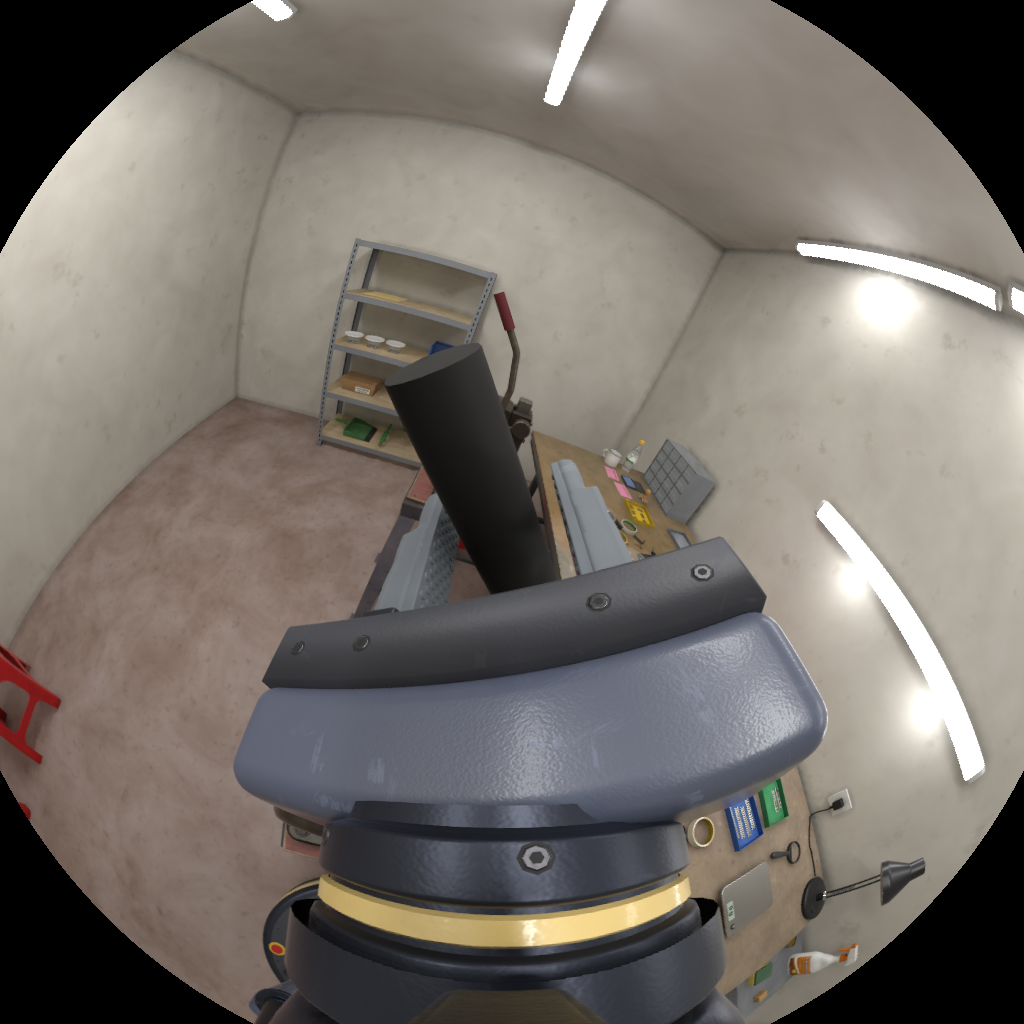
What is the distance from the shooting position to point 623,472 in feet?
6.539

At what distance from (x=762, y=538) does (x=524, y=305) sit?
81.37 inches

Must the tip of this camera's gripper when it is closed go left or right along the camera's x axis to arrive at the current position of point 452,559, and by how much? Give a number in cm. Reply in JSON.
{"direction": "left", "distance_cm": 2.0}

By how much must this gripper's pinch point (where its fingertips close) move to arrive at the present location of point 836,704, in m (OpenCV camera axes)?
(1.141, 0.682, 0.531)

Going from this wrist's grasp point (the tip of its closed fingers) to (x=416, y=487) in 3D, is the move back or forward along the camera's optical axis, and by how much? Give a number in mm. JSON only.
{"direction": "forward", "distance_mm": 1037}

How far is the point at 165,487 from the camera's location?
1.374m

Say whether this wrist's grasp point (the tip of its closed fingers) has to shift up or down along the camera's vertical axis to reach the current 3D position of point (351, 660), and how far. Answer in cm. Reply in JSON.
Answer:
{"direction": "down", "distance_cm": 3.9}

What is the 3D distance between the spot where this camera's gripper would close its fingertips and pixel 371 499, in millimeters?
2139

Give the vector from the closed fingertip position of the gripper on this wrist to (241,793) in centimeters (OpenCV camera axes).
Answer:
(-95.0, 100.0, 49.5)

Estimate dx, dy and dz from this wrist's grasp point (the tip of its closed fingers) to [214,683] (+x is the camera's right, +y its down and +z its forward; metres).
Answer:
(-1.189, 0.695, 0.741)

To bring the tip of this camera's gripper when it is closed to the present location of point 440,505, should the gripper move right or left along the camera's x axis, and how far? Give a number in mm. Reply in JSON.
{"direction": "left", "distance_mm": 26}

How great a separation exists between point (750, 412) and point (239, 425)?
347.3 centimetres

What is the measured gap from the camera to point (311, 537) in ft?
5.501

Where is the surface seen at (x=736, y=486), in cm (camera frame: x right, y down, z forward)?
(114.8, -13.0, 150.8)

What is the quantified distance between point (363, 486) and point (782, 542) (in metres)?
2.390

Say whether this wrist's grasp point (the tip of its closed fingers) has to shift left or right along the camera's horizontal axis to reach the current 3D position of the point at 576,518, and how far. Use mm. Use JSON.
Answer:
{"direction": "right", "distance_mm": 24}

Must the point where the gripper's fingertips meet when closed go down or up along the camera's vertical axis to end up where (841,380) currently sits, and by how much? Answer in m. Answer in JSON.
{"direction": "up", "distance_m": 0.564}

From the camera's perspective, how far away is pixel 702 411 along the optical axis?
6.155 ft

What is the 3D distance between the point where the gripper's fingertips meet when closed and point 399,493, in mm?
2227

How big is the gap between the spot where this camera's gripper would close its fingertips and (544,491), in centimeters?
131.2
